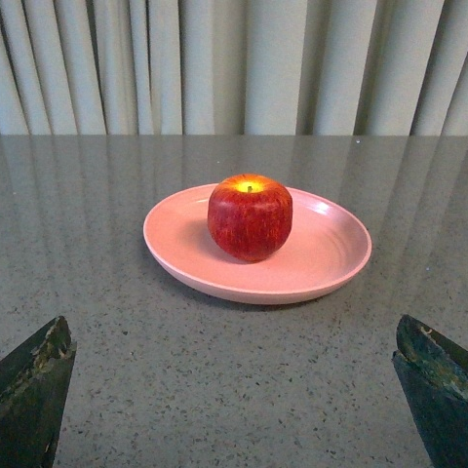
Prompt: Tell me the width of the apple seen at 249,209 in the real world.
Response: 68 mm

